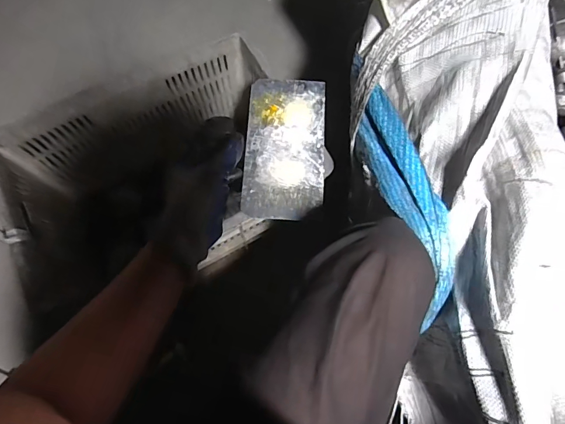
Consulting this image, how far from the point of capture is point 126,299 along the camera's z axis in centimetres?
31.8

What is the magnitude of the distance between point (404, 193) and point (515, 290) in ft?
0.422

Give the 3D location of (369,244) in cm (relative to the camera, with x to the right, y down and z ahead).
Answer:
(8.1, 3.1, 35.3)

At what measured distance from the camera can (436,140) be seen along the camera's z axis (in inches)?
16.33

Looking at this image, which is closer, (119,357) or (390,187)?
(119,357)

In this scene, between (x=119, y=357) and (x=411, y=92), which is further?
(x=411, y=92)

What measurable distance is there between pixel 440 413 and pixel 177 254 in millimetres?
442

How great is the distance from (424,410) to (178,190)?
0.473 m

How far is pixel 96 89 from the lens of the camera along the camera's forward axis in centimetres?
59.3

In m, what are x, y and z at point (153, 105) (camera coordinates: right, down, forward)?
(-0.237, -0.196, 0.684)

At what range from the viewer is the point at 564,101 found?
57.7 cm

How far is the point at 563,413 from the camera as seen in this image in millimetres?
322

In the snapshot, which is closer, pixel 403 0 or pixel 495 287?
pixel 495 287

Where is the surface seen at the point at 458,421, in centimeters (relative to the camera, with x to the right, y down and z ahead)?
(23.5, 28.0, 51.6)

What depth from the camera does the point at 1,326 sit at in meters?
0.769

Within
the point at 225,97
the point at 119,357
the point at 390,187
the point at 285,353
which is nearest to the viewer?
the point at 119,357

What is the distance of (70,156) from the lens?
0.696 metres

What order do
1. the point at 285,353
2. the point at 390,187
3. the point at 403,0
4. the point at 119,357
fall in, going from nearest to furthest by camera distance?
the point at 119,357 < the point at 285,353 < the point at 390,187 < the point at 403,0

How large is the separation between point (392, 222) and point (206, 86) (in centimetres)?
49.2

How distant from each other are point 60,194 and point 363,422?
2.154 ft

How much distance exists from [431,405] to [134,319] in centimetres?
44.5

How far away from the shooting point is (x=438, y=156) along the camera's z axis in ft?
1.348

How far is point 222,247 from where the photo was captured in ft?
2.165
